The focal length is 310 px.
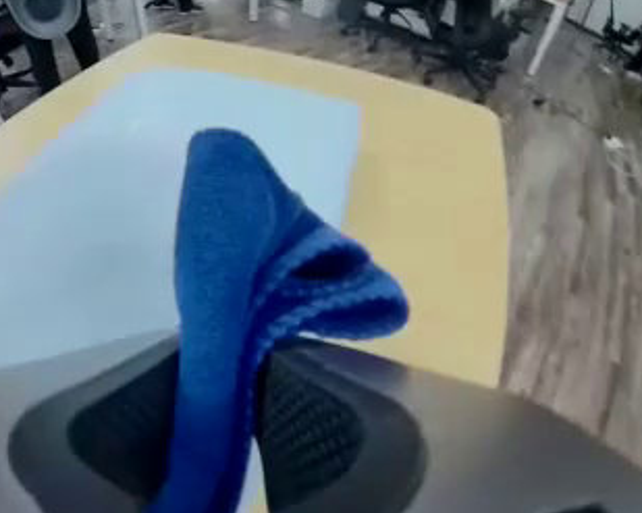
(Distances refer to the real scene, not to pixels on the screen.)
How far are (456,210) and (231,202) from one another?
10.91 inches

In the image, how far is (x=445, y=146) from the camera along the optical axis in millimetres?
354

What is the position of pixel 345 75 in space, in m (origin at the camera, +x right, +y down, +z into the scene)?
(0.047, -0.253, 0.409)

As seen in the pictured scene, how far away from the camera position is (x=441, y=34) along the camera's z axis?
5.496 feet

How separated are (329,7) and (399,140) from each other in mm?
3009

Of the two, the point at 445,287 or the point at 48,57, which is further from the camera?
the point at 48,57

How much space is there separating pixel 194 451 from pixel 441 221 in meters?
0.267

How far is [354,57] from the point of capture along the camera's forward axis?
2044 mm

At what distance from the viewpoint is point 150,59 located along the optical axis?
384 millimetres

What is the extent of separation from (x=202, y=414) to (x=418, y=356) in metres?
0.174

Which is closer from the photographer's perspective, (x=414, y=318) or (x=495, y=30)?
(x=414, y=318)

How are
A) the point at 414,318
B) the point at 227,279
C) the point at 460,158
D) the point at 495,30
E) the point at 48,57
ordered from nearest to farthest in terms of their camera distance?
the point at 227,279 → the point at 414,318 → the point at 460,158 → the point at 48,57 → the point at 495,30

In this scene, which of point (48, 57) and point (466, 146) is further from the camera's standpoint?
point (48, 57)

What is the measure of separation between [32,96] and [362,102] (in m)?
2.276

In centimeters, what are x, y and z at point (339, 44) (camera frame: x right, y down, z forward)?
(23.1, -162.5, 214.4)

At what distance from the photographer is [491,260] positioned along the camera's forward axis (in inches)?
11.14

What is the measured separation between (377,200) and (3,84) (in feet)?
7.916

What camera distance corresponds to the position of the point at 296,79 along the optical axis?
0.390 meters

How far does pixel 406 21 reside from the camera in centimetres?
221.5

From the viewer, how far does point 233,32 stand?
2077mm

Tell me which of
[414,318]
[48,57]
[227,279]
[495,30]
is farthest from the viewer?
[495,30]

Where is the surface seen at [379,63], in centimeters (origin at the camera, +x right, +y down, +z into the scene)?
(49.0, -135.0, 203.8)

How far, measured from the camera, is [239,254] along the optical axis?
79 millimetres
